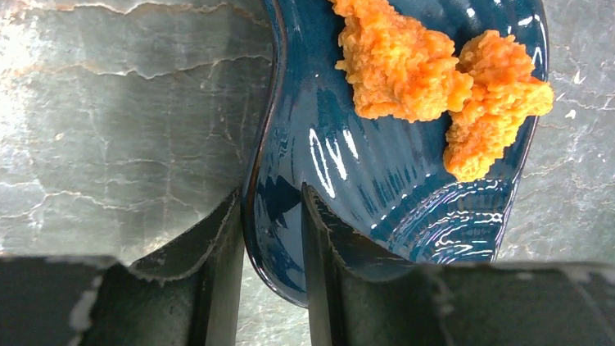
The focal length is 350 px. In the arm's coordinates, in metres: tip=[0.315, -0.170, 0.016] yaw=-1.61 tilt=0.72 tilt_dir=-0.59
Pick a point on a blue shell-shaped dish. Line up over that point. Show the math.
Blue shell-shaped dish: pixel (369, 161)
Where the gripper would land: (272, 195)
Error right in the picture ≈ 0.050 m
Error up in the picture ≈ 0.008 m
Picture right, in the arm's axes = (cos(yaw), sin(yaw)) = (cos(-1.61), sin(-1.61)) = (-0.039, -0.999)
Picture up, in the arm's axes = (-sin(yaw), cos(yaw)) = (0.999, -0.039)
Move = error right × picture right + error up × picture up = 0.050 × (-0.039, -0.999) + 0.008 × (0.999, -0.039) = (0.006, -0.050) m
Target = tip + move = (0.315, -0.170) + (0.006, -0.050) = (0.321, -0.220) m
Distance to move = √(0.006² + (-0.050)²) = 0.050 m
Lined up before the move (within 0.02 m)? 0.050 ≥ 0.02, so no
